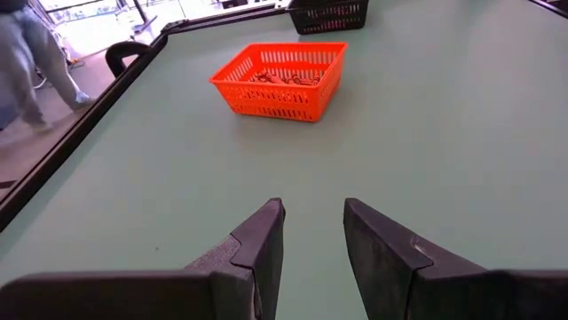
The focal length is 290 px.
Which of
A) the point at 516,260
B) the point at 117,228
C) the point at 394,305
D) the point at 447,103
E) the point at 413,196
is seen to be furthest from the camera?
the point at 447,103

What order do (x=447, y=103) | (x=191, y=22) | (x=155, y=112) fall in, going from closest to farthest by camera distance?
(x=447, y=103)
(x=155, y=112)
(x=191, y=22)

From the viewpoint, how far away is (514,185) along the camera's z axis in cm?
23.8

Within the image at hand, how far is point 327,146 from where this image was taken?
31.8 cm

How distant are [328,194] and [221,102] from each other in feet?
0.807

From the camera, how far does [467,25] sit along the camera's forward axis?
459mm

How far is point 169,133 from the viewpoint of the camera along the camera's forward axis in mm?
400

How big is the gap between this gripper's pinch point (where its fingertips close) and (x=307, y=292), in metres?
0.127

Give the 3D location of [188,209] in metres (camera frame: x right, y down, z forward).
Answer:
(-0.100, 0.048, 0.292)

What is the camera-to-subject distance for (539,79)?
1.080 feet

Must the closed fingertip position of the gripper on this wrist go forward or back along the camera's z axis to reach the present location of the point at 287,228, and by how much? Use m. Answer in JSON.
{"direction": "forward", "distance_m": 0.143}

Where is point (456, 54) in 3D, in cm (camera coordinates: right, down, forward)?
(24.1, -15.2, 40.2)

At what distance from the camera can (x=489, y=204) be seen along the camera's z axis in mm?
230

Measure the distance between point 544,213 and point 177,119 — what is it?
16.80 inches

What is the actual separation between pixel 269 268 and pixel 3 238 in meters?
0.394

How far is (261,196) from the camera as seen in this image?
28.5 cm

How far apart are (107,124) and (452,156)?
1.579ft

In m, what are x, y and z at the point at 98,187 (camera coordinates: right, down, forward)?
(-0.230, 0.030, 0.348)

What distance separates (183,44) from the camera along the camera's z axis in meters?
0.659

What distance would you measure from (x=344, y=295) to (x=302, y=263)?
40 millimetres

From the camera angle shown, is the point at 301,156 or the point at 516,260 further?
the point at 301,156

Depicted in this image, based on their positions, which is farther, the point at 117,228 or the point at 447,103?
the point at 447,103

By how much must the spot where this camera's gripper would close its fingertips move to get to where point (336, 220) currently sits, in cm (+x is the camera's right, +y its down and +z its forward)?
(3.3, 3.1, 14.0)

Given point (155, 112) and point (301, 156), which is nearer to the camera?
point (301, 156)

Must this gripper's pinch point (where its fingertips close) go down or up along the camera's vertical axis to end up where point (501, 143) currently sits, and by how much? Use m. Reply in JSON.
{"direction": "up", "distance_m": 0.037}

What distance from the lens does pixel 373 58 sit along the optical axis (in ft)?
1.448

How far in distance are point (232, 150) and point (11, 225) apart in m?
0.265
